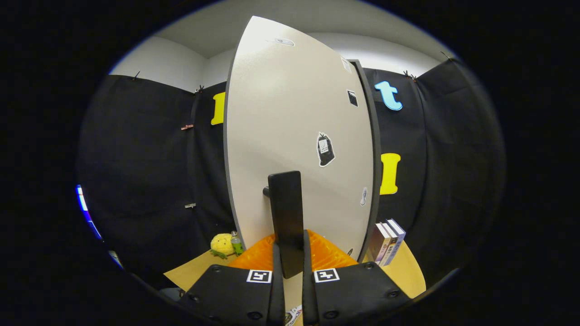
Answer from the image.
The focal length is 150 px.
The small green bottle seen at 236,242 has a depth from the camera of 0.612 metres.
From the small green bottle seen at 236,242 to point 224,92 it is 1.223 metres.
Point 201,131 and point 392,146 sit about 1.378 metres from each other.
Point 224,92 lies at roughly 0.968 metres from the camera.
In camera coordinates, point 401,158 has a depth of 0.756 metres.
